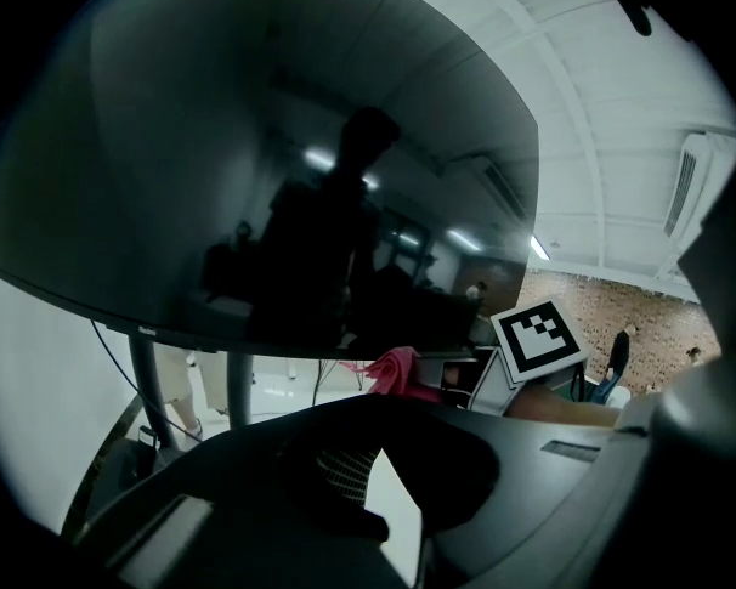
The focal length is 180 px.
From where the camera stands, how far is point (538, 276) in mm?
3202

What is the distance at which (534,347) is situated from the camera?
4.04 inches

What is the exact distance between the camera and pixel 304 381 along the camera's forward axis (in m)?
1.514

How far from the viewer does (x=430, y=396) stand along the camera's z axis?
0.163 meters

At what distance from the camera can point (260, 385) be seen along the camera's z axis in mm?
1299

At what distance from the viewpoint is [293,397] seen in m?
1.360

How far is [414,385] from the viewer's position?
0.179 meters

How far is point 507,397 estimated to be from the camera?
0.331 feet

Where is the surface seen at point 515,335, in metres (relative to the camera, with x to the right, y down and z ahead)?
(0.114, 0.032, 0.117)

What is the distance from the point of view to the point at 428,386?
16.6 centimetres
